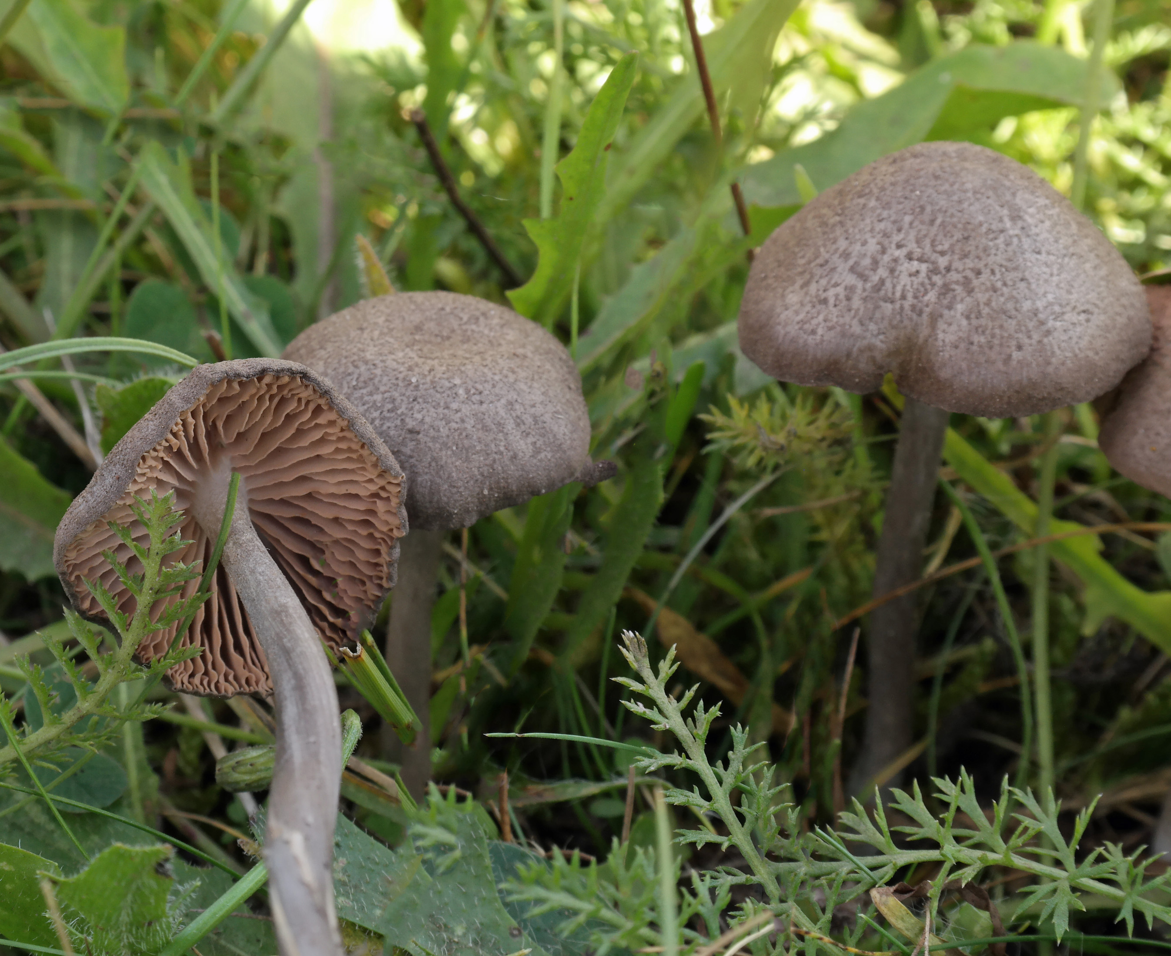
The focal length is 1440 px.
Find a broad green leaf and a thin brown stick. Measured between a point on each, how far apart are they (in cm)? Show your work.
Broad green leaf: pixel (928, 112), depth: about 15.2 cm
Thin brown stick: pixel (457, 200), depth: about 15.3 cm
Gap in the image plane: about 5.1 cm
Depth gap = 15.3 - 15.2 = 0.1 cm
Total distance = sqrt(gap in the image plane^2 + depth gap^2) = sqrt(5.1^2 + 0.1^2) = 5.1 cm
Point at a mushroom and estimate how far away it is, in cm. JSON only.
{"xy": [941, 334], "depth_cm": 11.9}
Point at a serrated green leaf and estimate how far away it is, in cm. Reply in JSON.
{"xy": [574, 200], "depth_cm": 13.2}
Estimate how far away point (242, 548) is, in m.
0.114
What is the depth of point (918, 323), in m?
0.119
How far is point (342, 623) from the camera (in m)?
0.124
